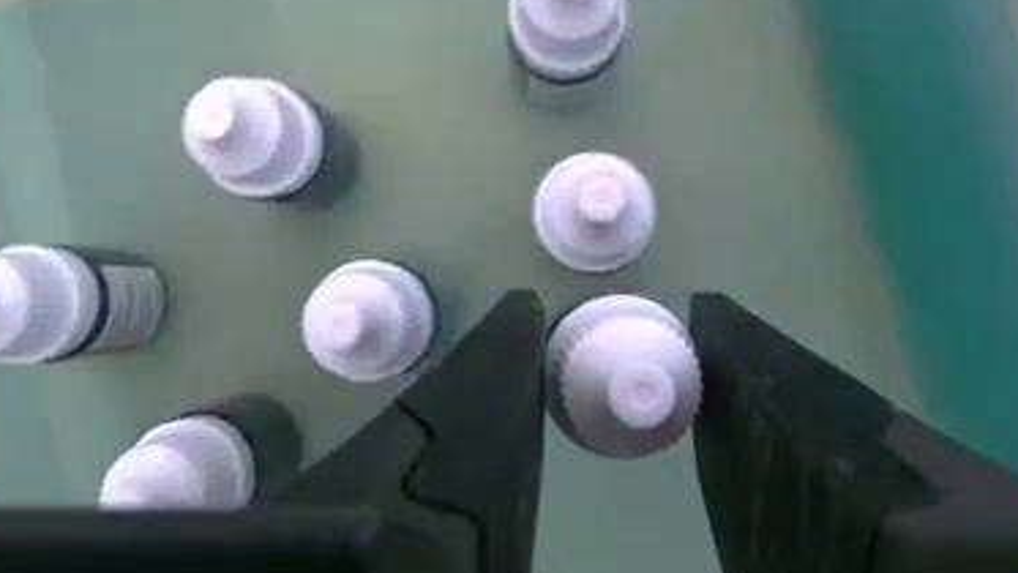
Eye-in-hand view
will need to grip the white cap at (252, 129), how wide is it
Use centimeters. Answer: I'd put it at 1.9 centimeters.
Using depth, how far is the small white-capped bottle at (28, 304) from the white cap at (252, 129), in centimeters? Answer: Roughly 3.9 centimeters in a straight line.
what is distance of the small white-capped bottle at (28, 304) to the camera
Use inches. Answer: Roughly 4.7 inches from the viewpoint.
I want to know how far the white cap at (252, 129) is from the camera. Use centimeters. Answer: About 11.8 centimeters.
